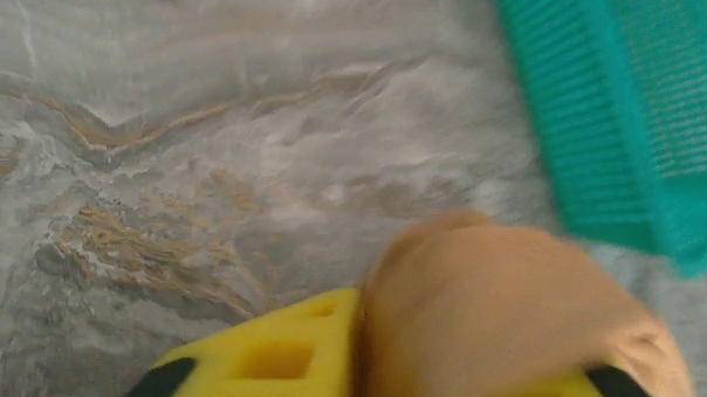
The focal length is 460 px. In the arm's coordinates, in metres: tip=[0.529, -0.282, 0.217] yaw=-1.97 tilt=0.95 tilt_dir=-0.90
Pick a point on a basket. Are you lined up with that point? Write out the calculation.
Basket: pixel (620, 79)
Where the gripper would land if lowered straight down: (189, 309)
Gap right in the image: about 0.259 m
Gap up in the image: about 0.161 m
Image right, in the arm's axes = (cos(yaw), sin(yaw)) = (cos(-1.97), sin(-1.97)) = (-0.389, -0.921)
Image up, in the arm's axes = (-sin(yaw), cos(yaw)) = (0.921, -0.389)
Move = gap right * image right + gap up * image up = 0.259 * (-0.389, -0.921) + 0.161 * (0.921, -0.389) = (0.048, -0.301) m
Goal = tip + move = (0.529, -0.282) + (0.048, -0.301) = (0.577, -0.583) m
Distance to move = sqrt(0.048^2 + (-0.301)^2) = 0.305 m
Lined up (within 0.02 m)? 0.305 >= 0.02, so no
